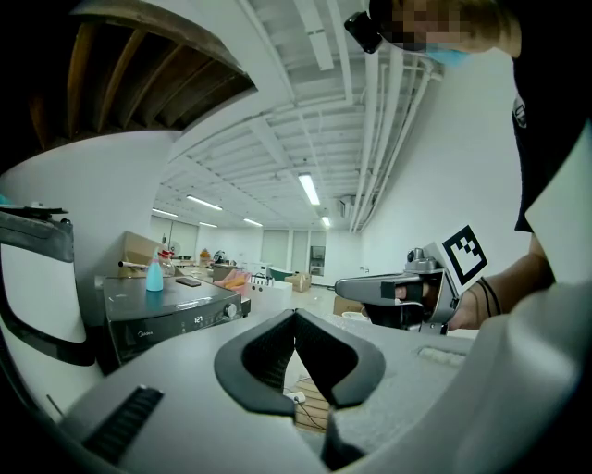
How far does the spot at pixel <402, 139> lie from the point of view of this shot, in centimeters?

Around 103.1 centimeters.

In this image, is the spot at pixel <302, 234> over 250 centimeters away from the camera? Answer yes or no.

Yes.

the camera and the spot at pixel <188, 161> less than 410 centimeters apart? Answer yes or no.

Yes.

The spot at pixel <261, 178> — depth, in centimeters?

Around 316.2 centimeters.

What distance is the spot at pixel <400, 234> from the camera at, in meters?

Around 1.712 meters.

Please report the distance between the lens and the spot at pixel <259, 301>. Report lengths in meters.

Around 3.278 meters.

